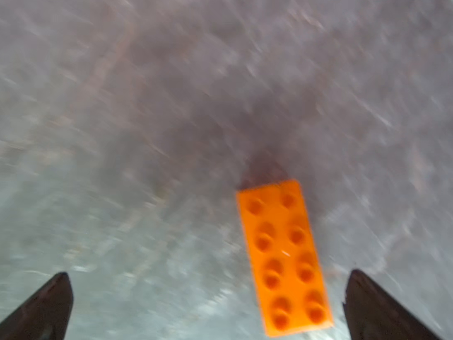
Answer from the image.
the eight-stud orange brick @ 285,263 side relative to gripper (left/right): right
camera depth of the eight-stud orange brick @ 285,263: 134 mm
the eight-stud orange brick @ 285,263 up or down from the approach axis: down
